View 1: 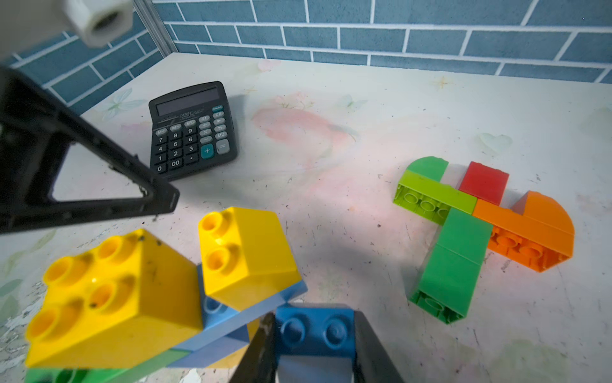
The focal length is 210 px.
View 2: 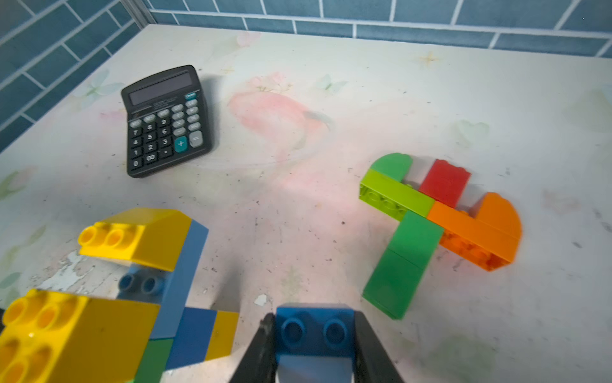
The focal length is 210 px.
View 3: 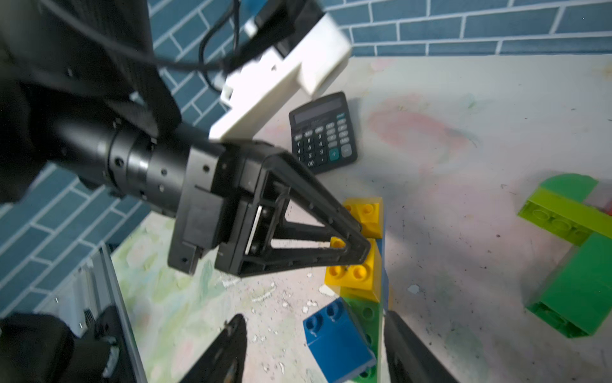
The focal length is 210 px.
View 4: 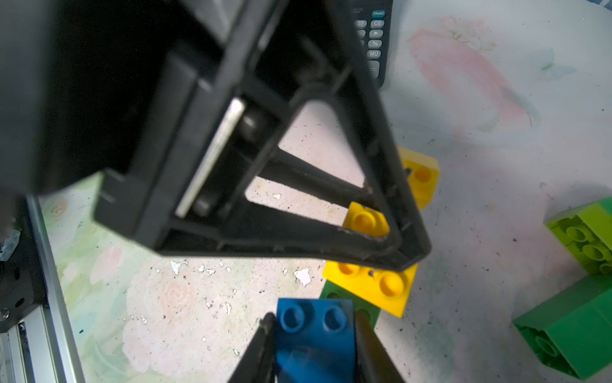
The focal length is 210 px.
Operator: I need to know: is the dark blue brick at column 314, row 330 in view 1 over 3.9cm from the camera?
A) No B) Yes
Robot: B
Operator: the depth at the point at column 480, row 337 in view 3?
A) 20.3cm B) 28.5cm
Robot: A
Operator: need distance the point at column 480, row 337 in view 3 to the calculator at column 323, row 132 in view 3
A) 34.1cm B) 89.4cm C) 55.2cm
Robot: A
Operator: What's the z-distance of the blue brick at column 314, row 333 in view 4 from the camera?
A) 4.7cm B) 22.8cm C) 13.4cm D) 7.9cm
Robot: D
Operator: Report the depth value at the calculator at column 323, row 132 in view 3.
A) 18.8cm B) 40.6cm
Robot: B
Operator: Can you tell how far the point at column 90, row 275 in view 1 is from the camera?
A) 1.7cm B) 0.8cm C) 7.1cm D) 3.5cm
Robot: C
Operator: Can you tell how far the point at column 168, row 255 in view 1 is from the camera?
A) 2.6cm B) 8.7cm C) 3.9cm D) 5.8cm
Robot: B
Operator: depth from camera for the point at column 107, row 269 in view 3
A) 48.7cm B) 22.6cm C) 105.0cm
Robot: A
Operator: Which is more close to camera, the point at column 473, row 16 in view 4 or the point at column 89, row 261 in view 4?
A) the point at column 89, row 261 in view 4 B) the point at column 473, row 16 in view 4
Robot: A
